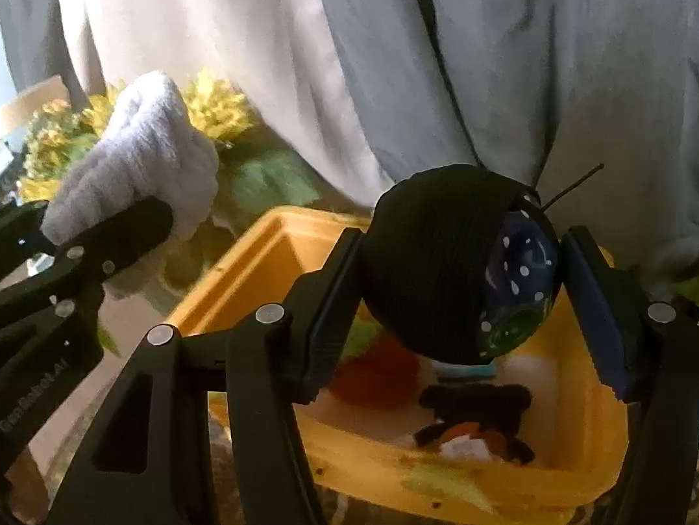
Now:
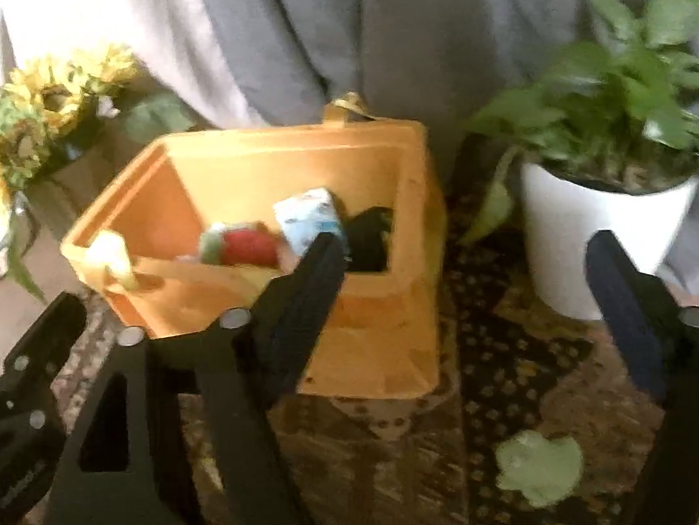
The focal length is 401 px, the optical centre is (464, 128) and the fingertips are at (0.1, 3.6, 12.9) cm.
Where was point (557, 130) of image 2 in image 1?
out of view
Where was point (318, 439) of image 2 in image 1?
out of view
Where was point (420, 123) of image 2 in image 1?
[606, 251]
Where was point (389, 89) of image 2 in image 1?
[573, 202]
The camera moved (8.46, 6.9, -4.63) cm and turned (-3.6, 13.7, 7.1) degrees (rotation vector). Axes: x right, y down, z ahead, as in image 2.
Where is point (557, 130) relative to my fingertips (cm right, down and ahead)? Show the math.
In image 1: out of view, so can't triangulate
Depth ≈ 25.7 cm
Right of the camera ≈ 6.1 cm
Down from the camera ≈ 0.2 cm
Offset = (right, down, depth) - fingertips = (6.1, 0.2, 25.7) - (0.1, 3.6, 12.9) = (6.0, -3.4, 12.8) cm
Would the fingertips close on that exact spot? no
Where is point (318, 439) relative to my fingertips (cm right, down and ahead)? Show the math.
In image 1: out of view, so can't triangulate
Depth ≈ 21.3 cm
Right of the camera ≈ -10.7 cm
Down from the camera ≈ 22.8 cm
Offset = (right, down, depth) - fingertips = (-10.7, 22.8, 21.3) - (0.1, 3.6, 12.9) = (-10.8, 19.2, 8.4) cm
Would the fingertips close on that exact spot? no
